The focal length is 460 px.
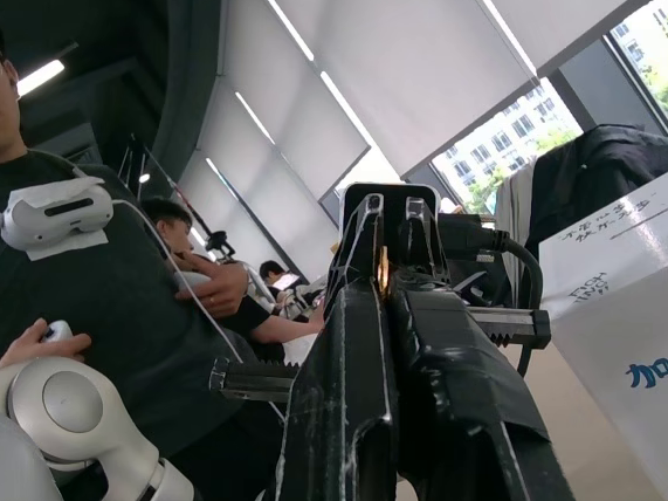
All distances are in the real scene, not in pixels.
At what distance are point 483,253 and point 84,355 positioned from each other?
669mm

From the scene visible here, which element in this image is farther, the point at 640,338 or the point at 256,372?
the point at 640,338

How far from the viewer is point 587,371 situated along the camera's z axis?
201mm

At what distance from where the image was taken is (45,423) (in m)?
0.245

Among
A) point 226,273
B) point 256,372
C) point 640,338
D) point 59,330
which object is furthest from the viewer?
point 226,273

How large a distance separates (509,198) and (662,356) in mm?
889

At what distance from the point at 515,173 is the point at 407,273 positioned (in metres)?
1.006

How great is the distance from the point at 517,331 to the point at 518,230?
34.94 inches

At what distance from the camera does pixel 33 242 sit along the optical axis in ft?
2.191

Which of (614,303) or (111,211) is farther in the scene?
(111,211)

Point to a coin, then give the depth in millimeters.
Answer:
[383,273], 90 millimeters

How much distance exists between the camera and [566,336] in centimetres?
20.0

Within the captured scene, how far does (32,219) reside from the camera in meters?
0.641

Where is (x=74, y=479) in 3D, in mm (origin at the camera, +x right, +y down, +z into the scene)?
(-144, 127, 252)

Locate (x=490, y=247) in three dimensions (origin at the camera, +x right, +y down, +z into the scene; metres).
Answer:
(0.069, -0.002, 0.203)

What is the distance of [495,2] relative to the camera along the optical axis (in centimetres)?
162.4

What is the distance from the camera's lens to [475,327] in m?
0.068

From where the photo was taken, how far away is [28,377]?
0.829ft
